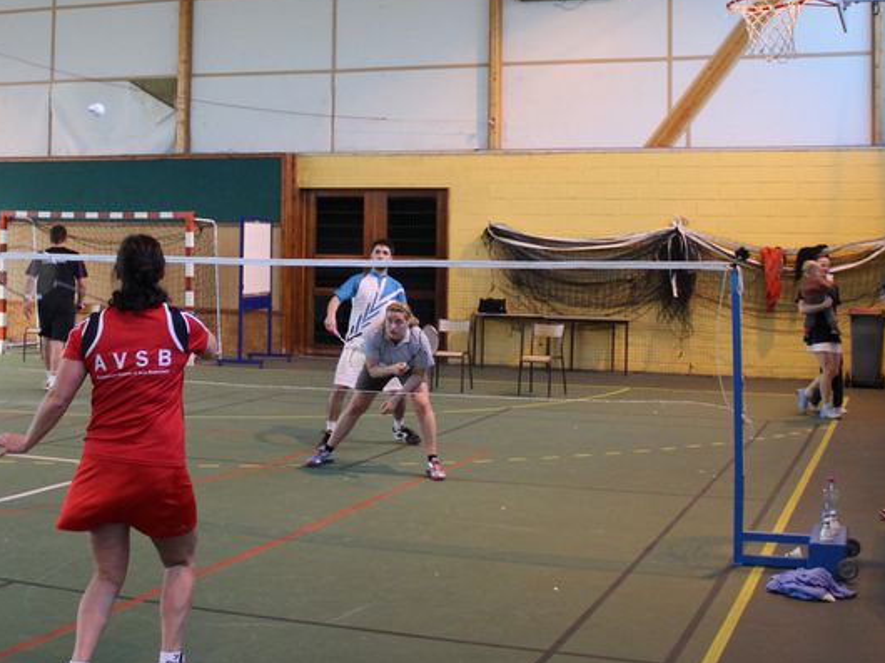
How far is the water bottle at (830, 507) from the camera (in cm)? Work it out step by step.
Endpoints: (834, 480), (826, 541)
Physical size ≈ 35.6 cm
Size in the image = √((834 − 826)² + (541 − 480)²) = 62 px
Focal length ≈ 1200 px
Distance = focal length × physical size / size in the image = 1200 × 35.6 / 62 = 689.0 cm
